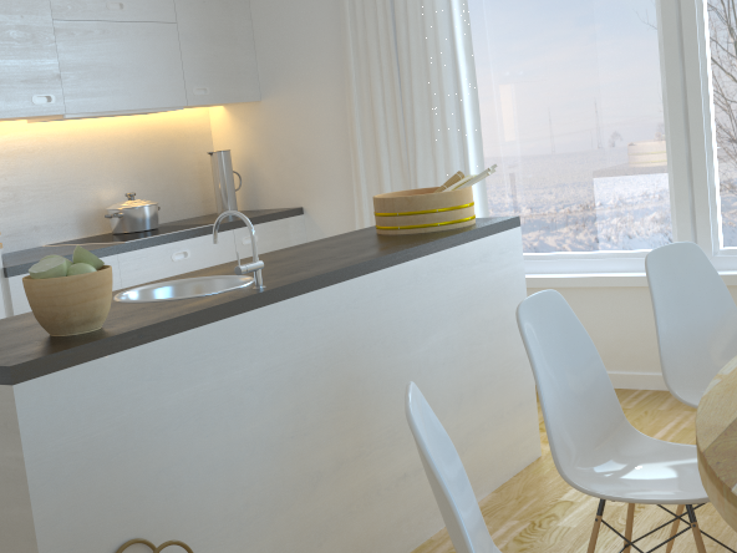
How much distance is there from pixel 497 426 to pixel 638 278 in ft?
4.47

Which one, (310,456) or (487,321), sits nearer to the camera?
(310,456)

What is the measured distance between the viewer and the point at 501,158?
5446mm

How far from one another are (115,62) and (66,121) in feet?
1.50

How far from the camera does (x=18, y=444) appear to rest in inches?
89.2

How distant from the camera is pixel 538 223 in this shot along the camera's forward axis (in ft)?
17.7

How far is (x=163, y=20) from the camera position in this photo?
545cm

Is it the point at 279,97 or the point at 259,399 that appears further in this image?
the point at 279,97

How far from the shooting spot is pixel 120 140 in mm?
5723

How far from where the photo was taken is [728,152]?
15.9 ft

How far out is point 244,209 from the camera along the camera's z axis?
6281 mm

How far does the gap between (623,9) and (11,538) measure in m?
3.71

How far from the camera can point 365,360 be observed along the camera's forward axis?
3314 mm

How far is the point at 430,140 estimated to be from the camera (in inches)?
214

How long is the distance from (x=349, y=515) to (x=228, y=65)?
129 inches

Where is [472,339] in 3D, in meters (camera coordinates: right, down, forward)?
(0.37, 0.22, 3.88)

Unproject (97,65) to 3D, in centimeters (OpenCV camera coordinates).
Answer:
(-125, -98, 509)

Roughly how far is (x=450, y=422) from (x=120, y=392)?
1.52 meters

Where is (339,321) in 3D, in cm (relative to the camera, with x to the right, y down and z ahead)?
(-9, 13, 320)

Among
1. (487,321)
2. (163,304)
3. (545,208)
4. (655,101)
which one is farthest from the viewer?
(545,208)

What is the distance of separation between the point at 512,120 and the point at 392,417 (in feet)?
7.77

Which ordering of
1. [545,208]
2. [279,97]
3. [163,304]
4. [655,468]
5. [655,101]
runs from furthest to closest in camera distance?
[279,97]
[545,208]
[655,101]
[163,304]
[655,468]
